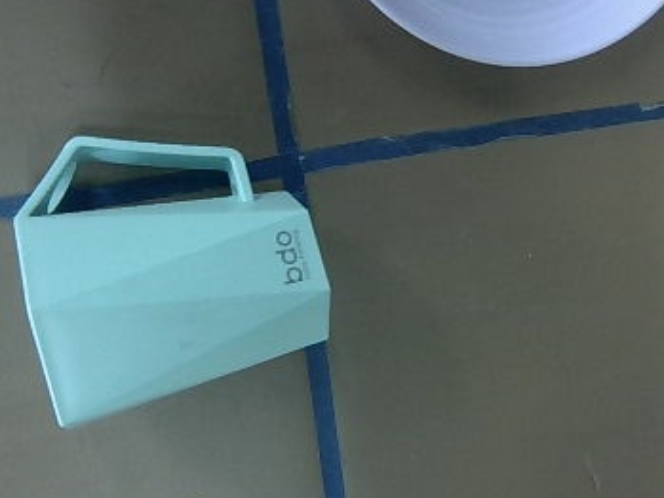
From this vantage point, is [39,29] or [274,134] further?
[274,134]

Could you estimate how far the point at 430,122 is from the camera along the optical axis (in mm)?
405

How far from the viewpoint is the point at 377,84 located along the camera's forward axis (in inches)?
15.58

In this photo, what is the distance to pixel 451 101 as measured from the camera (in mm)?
405

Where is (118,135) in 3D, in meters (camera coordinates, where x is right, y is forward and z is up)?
(-0.089, 0.377, 0.048)

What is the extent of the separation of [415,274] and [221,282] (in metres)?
0.119

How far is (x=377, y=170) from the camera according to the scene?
1.329 ft

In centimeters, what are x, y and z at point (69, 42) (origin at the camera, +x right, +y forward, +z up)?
(-10.6, 36.4, 8.4)

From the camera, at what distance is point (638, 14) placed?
0.388 m

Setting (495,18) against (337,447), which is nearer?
(495,18)

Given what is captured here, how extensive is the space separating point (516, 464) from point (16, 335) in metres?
0.251

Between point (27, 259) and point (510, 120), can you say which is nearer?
point (27, 259)

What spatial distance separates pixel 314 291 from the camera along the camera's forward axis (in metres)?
0.344

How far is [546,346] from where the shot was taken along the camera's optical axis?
0.446m

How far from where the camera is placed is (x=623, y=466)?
47.3cm

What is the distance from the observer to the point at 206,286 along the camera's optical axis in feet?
1.087

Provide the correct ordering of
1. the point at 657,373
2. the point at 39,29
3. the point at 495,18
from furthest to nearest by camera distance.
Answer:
the point at 657,373, the point at 495,18, the point at 39,29

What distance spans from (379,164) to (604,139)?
116mm

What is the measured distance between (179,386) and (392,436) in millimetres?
137

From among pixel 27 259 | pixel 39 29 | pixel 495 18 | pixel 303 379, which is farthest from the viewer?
pixel 303 379

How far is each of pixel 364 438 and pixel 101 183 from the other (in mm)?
173

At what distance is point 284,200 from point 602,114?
0.171 meters

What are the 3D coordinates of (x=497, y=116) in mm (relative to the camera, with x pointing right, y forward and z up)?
(78, 412, 63)
